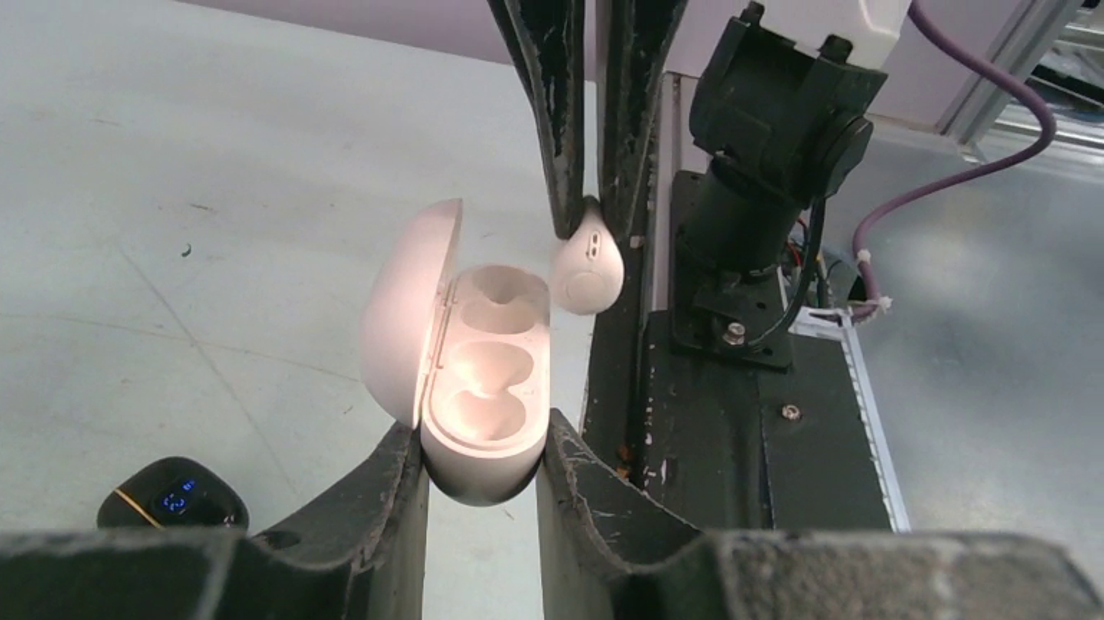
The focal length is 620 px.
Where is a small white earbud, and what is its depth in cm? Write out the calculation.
Pixel: (586, 269)
Endpoints: (566, 309), (610, 235)
Span in the image = √((610 − 566)² + (309 − 235)²) = 86 px
True span ≈ 1.8 cm
Depth = focal length × true span ÷ span in the image = 620 × 1.8 ÷ 86 = 13.0 cm
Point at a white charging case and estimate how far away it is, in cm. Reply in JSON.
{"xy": [455, 330], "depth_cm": 13.0}
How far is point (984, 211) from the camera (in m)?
0.52
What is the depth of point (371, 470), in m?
0.10
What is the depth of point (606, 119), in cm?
11.2
